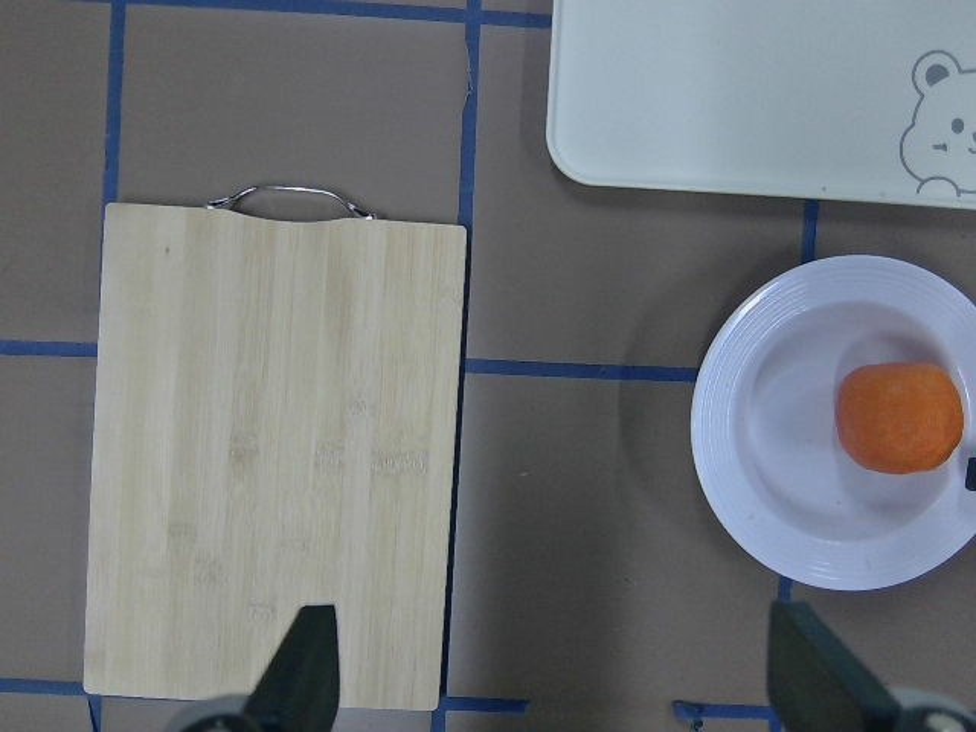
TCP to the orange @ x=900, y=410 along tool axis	27.4 cm
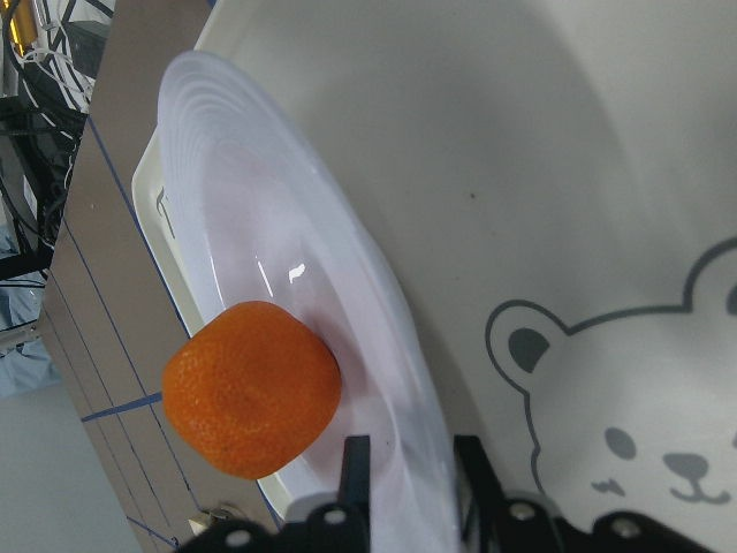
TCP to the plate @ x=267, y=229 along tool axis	7.4 cm
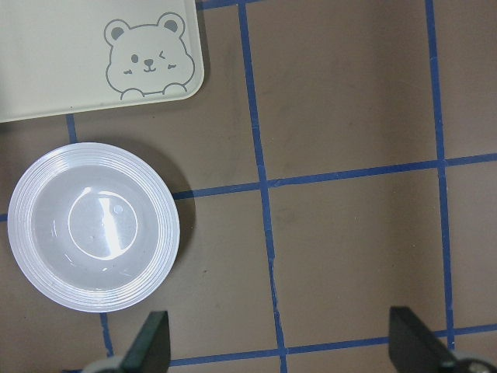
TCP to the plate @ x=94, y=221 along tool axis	32.4 cm
